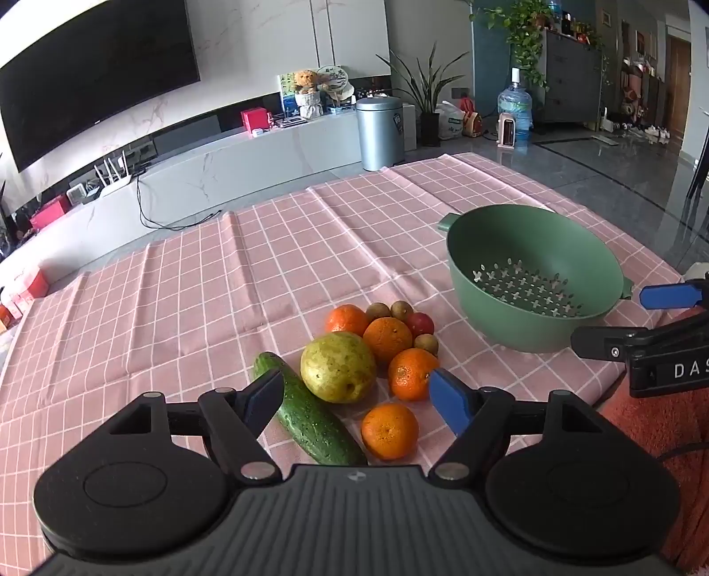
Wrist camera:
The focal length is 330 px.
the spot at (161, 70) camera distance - 117.7 centimetres.
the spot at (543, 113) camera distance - 217.1 centimetres.
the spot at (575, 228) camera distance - 32.8 centimetres.
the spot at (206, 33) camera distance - 121.8 centimetres.
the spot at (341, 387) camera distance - 24.9 centimetres.
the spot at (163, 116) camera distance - 141.3 centimetres.
